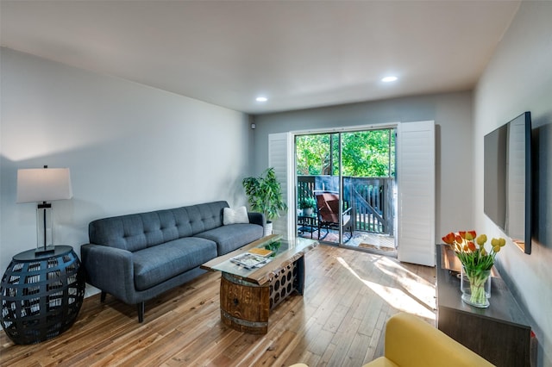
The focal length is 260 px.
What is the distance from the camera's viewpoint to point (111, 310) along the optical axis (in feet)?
8.35

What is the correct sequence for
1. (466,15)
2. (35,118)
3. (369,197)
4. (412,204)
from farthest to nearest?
1. (369,197)
2. (412,204)
3. (35,118)
4. (466,15)

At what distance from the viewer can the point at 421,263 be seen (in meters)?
3.71

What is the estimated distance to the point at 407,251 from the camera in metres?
3.79

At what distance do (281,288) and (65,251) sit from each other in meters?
1.98

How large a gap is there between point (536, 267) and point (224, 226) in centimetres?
339

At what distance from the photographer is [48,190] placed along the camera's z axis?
2.17m

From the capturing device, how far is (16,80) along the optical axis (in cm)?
230

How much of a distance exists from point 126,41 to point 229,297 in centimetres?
232

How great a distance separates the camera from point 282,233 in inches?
196

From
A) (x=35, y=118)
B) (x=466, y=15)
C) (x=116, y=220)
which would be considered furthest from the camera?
(x=116, y=220)

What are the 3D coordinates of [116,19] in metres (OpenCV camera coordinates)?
(-1.12, -1.15, 1.82)

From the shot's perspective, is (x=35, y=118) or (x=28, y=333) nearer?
(x=28, y=333)

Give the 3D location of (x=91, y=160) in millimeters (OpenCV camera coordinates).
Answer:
(-1992, -247, 2803)

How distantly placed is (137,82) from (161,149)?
87 centimetres

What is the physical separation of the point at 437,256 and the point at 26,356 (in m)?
3.39

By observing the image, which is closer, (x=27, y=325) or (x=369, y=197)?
(x=27, y=325)

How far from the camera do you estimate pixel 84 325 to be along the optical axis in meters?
2.30

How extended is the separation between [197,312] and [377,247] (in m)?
3.09

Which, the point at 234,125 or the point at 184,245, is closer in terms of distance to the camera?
the point at 184,245

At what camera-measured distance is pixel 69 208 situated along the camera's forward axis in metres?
2.64

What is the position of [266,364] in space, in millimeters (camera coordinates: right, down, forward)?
(-64, 1286, 1836)

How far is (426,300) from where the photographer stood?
2.70 m
